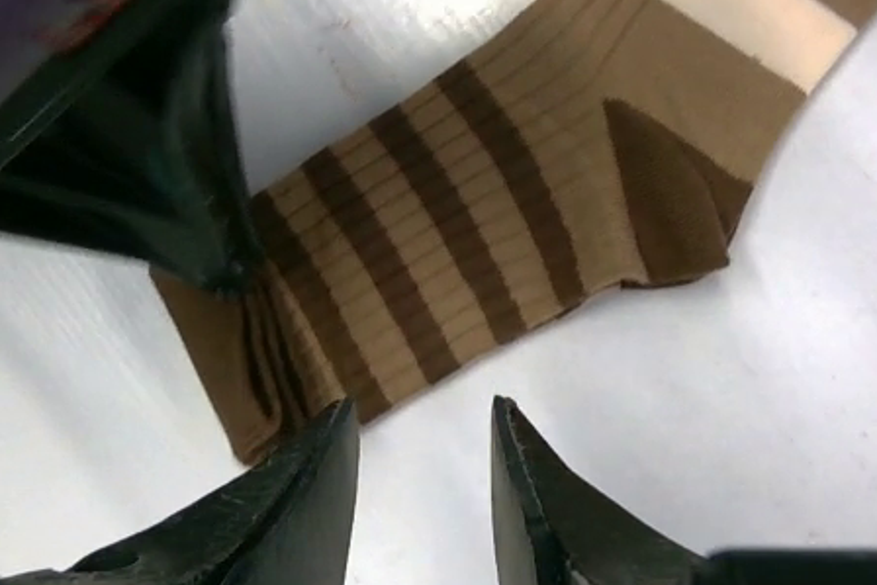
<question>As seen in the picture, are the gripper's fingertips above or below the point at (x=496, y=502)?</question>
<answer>Above</answer>
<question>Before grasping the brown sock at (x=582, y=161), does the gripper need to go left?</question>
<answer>No</answer>
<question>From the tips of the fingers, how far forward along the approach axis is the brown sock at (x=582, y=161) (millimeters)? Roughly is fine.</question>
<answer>Approx. 97 millimetres</answer>
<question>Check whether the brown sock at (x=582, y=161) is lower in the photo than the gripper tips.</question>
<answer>No</answer>
